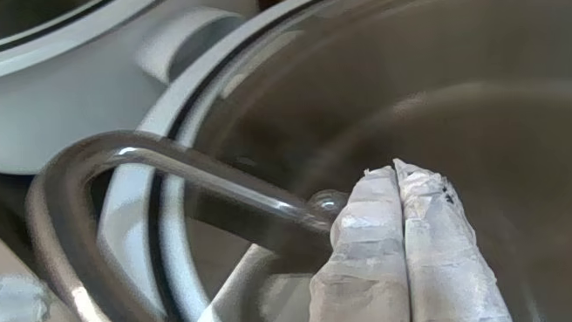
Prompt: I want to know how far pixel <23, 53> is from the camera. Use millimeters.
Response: It's roughly 412 mm from the lens.

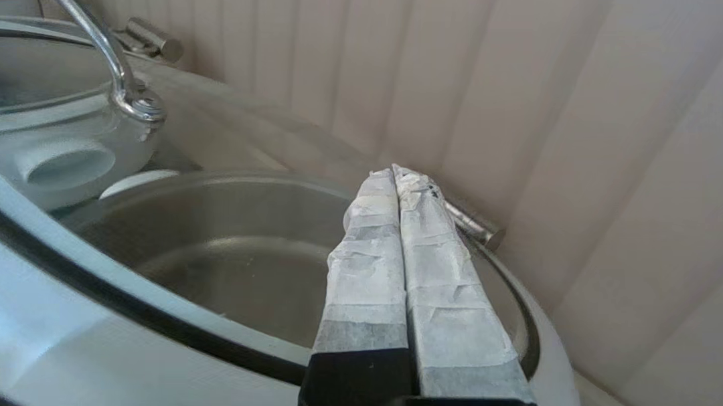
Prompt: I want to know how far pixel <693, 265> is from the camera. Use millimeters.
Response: It's roughly 290 mm from the lens.

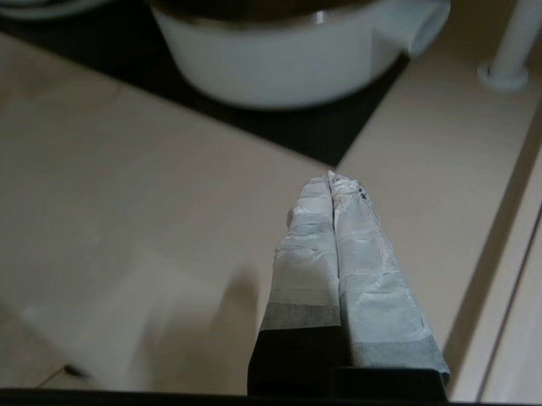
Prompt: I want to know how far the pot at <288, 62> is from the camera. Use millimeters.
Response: It's roughly 350 mm from the lens.

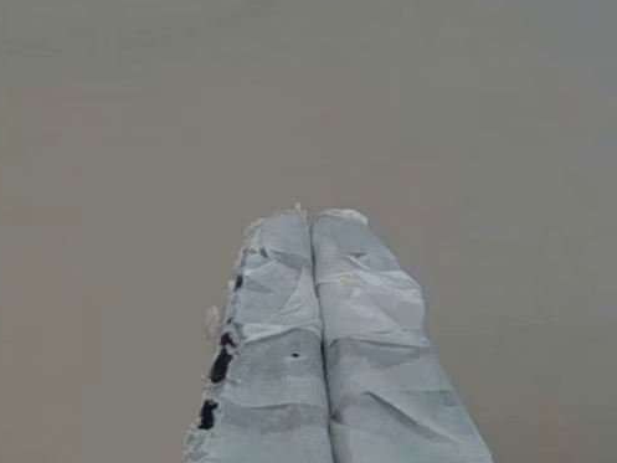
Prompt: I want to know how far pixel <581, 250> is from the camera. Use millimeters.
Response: It's roughly 271 mm from the lens.

